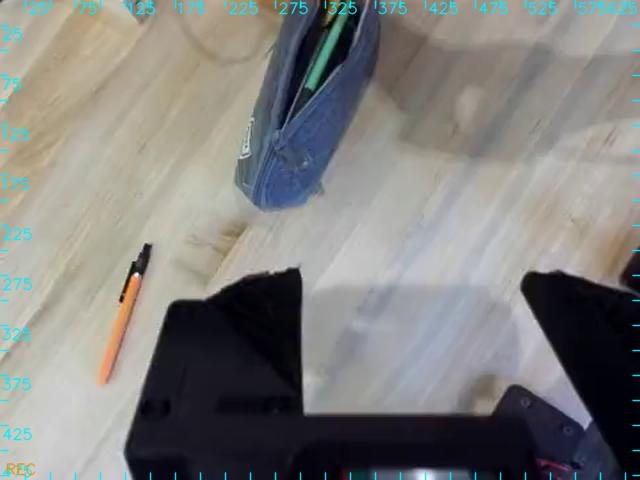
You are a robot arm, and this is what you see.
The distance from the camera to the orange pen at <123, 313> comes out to 18.7 inches.
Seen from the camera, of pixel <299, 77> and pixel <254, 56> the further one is pixel <254, 56>.
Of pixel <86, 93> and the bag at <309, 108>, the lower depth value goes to the bag at <309, 108>.
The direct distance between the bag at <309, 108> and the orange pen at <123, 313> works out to 10.7 inches.
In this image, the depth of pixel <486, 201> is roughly 18.5 inches.
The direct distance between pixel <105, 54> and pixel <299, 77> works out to 10.1 inches.
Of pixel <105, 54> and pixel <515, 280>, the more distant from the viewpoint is pixel <105, 54>.
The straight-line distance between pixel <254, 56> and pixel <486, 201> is 11.1 inches.
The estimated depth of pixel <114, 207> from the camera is 19.8 inches.
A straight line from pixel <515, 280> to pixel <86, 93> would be 19.1 inches long.
